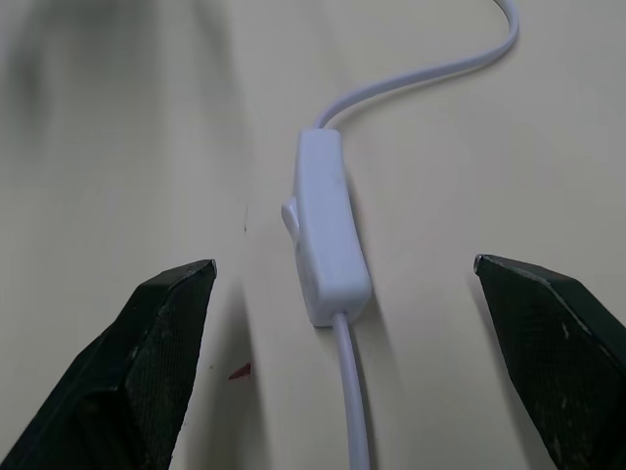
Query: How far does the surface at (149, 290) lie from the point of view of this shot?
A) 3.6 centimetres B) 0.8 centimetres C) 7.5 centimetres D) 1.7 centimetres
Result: C
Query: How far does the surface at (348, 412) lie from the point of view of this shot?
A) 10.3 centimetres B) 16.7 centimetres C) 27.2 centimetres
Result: A
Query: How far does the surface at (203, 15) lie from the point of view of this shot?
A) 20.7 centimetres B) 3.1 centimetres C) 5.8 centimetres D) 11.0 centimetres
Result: A
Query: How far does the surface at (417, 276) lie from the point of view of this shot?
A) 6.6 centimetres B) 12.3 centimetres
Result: B
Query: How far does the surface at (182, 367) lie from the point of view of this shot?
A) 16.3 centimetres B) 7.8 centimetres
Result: B
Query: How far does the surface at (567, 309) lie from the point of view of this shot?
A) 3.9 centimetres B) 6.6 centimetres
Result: B
